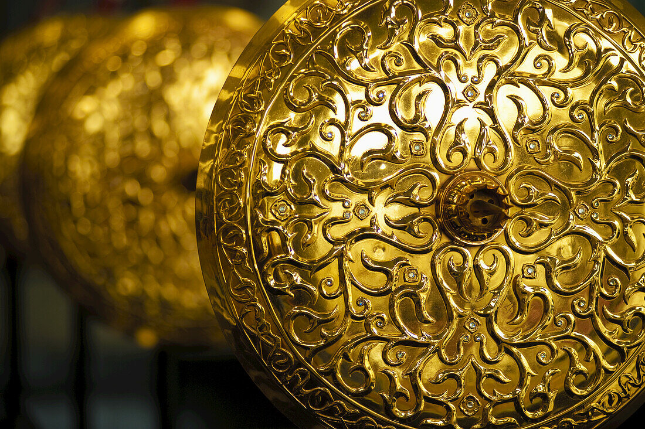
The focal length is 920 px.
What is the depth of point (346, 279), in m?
0.933
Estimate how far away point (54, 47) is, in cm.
112.3
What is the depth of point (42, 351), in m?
1.127
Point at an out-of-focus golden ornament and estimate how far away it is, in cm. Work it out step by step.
Position in the image: (131, 170)
Opposite edges: (114, 324), (155, 10)
Apparent span = sqrt((155 - 114)^2 + (324 - 10)^2) = 317 px
Real span ≈ 37.0 cm
Distance from the camera = focal length * real span / apparent span = 920 * 37.0 / 317 = 107.4 cm
